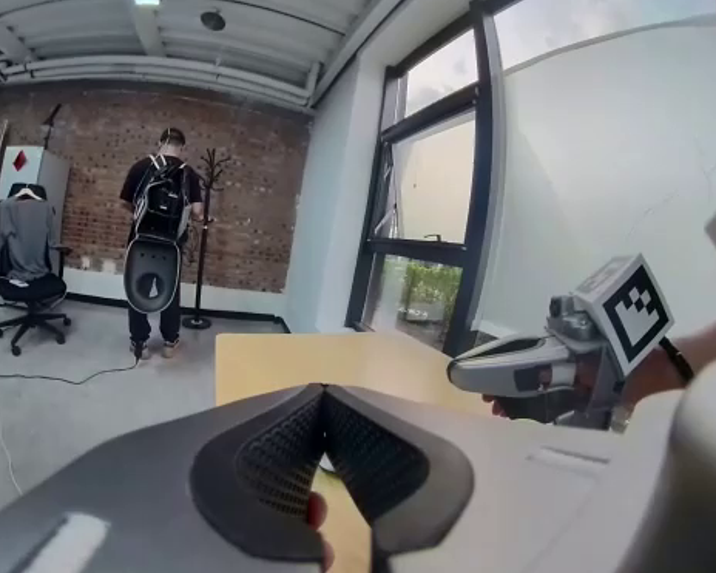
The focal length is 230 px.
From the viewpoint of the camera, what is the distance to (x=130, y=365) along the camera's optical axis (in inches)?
43.76

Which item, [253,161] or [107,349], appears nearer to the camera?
[107,349]

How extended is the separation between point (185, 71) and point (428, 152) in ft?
7.947

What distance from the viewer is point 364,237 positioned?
1737 mm

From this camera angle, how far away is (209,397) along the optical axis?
118.2 cm

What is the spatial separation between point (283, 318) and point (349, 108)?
2212 millimetres

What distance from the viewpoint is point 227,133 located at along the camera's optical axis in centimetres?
197.6

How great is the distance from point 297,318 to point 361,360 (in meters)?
1.668

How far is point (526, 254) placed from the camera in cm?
87.2

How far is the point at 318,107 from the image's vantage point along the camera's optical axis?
2.309 m

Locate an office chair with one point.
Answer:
(31,289)

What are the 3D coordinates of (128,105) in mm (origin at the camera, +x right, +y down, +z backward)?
(-2363, -1929, -1327)

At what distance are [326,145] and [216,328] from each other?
82.81 inches

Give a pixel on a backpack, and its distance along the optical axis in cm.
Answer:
[161,246], 109.1 cm

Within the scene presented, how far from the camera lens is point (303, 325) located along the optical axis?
195.8cm

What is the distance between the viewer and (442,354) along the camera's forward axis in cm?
69.1

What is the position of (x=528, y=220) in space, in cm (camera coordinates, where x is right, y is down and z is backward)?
(71.4, -26.0, -86.1)

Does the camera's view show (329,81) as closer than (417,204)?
No

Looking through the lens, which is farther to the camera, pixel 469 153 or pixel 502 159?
pixel 469 153
